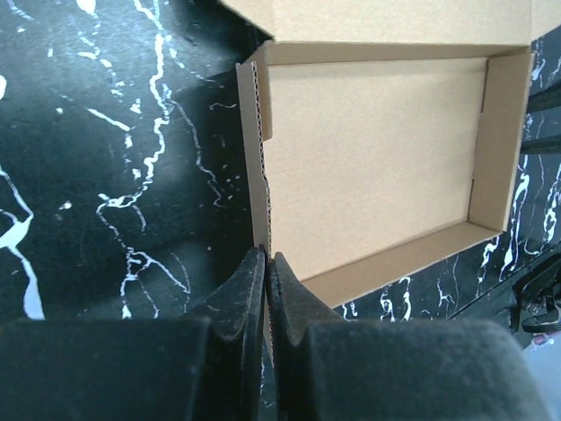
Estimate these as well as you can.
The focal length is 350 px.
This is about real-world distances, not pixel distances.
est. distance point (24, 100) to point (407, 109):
208mm
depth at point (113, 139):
151mm
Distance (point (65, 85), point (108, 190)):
45mm
